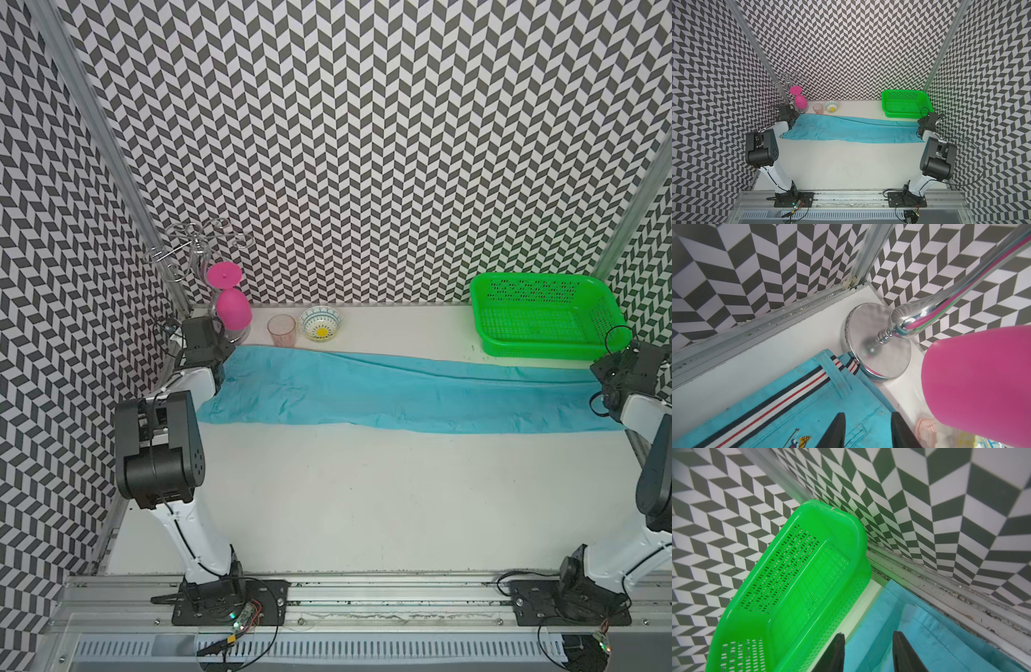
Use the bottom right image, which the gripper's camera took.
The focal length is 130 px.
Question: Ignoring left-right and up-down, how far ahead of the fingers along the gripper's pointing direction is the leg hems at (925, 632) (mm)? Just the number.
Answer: 44

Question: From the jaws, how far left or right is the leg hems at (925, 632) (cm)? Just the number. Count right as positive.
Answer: 7.9

